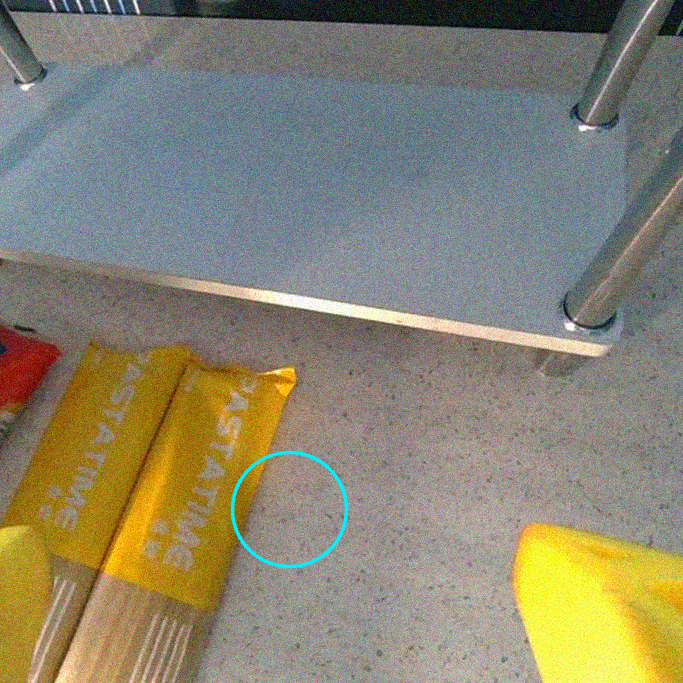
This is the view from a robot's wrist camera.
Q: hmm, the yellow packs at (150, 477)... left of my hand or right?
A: left
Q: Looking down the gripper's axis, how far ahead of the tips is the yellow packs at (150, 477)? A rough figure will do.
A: 208 mm
